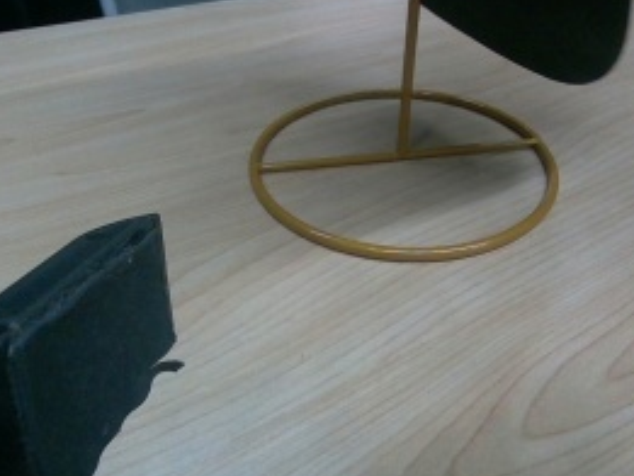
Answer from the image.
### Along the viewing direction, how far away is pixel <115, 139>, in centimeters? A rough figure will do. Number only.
31

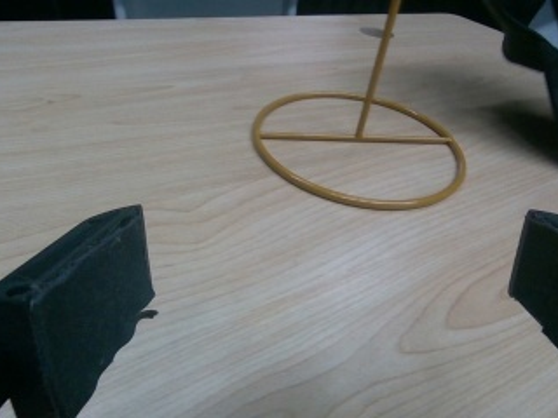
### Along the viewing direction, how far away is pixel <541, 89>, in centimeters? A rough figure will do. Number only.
42

